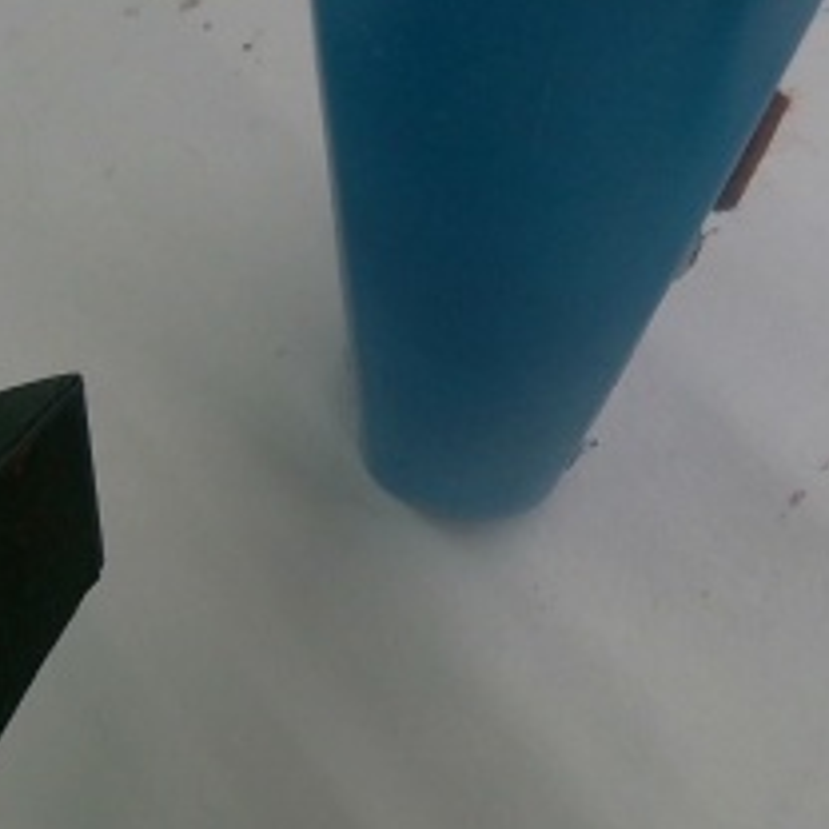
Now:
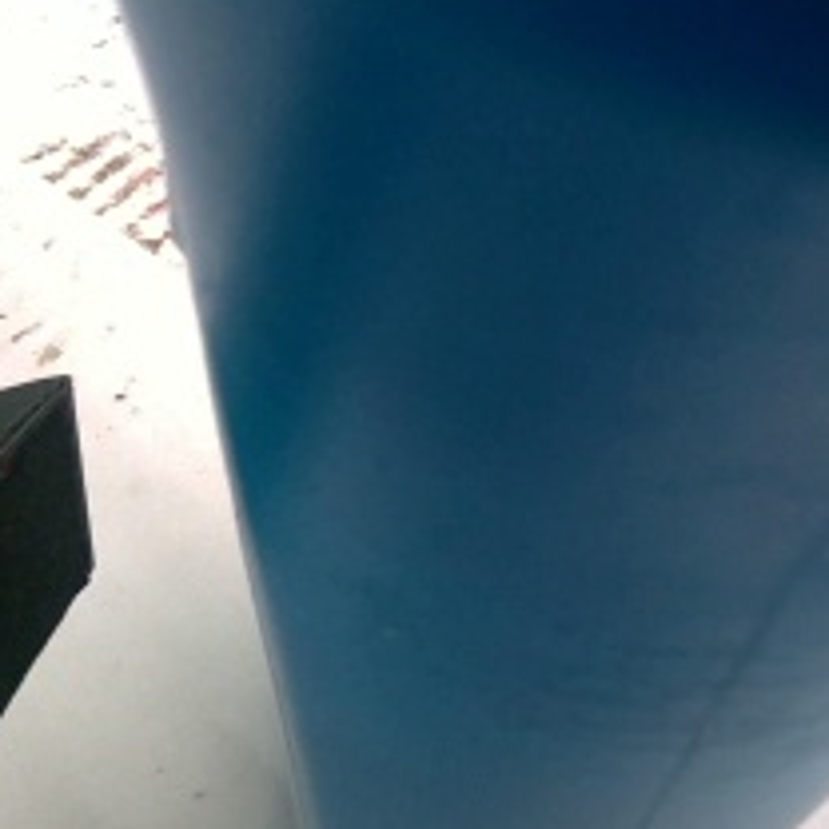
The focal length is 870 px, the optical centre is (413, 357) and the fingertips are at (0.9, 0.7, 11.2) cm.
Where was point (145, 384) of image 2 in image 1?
[269, 39]
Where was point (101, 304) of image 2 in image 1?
out of view
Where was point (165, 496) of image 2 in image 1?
[278, 134]
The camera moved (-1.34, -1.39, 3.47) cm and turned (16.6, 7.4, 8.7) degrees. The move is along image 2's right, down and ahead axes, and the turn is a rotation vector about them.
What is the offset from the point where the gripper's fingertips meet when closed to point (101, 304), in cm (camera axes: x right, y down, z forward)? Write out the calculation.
In image 1: out of view, so can't triangulate
Estimated depth ≈ 21.7 cm
Right of the camera = (x - centre x) × depth / focal length = (101 - 413) × 21.7 / 870 = -7.8 cm
Down from the camera = (y - centre y) × depth / focal length = (304 - 357) × 21.7 / 870 = -1.3 cm
From the fingertips = (right, down, depth) - fingertips = (-7.8, -1.3, 21.7) - (0.9, 0.7, 11.2) = (-8.7, -2.0, 10.5) cm
Between the fingers? no
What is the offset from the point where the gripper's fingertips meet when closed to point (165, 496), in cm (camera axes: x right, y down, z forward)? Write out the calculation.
In image 1: (278, 134)
Lens distortion: small
With the camera's turn undone = (278, 134) rotated by (-16.6, -7.4, -8.7) degrees = (152, 419)
Disparity in y = 419 - 496 = -77 px
Pixels from centre = 419 - 357 = 62 px
Depth = (focal length × move down - pixels from centre × move ahead) / disparity = (870 × (-1.39) - 62 × 3.47) / (-77) = (-1209.3 - 215.14) / (-77) = -1424.44 / (-77) = 18.5 cm
Right of the camera = (x - centre x) × depth / focal length = (165 - 413) × 18.5 / 870 = -5.3 cm
Down from the camera = (y - centre y) × depth / focal length = (496 - 357) × 18.5 / 870 = 3.0 cm
From the fingertips = (right, down, depth) - fingertips = (-5.3, 3.0, 18.5) - (0.9, 0.7, 11.2) = (-6.2, 2.3, 7.3) cm
Between the fingers? no
